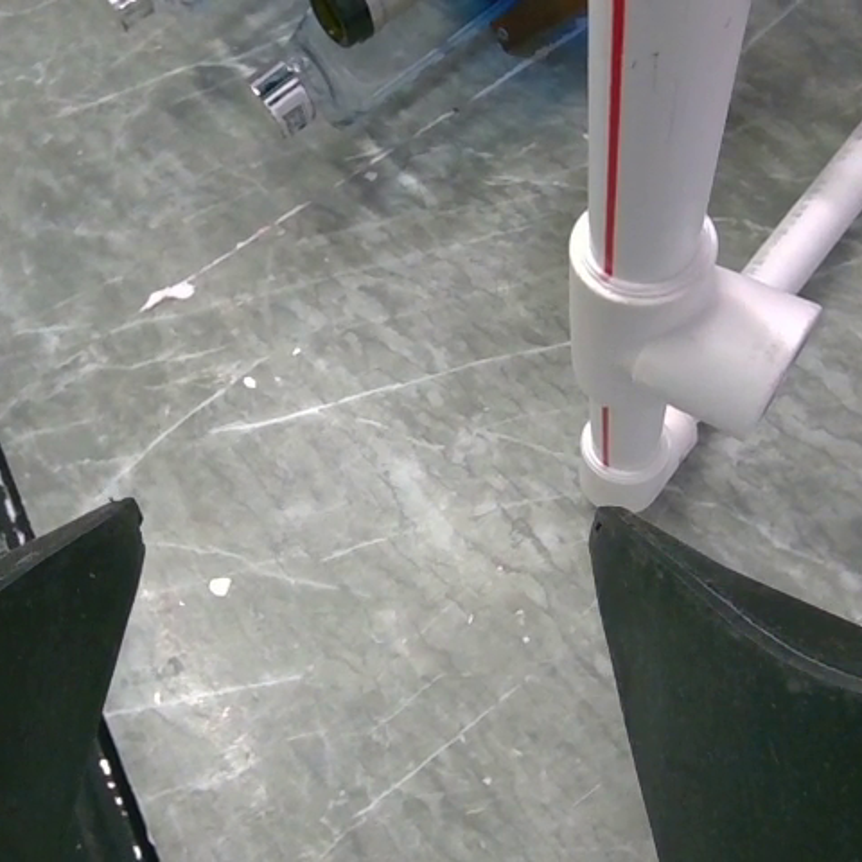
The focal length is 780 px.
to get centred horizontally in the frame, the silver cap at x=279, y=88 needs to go right.
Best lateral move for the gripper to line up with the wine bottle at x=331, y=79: left.
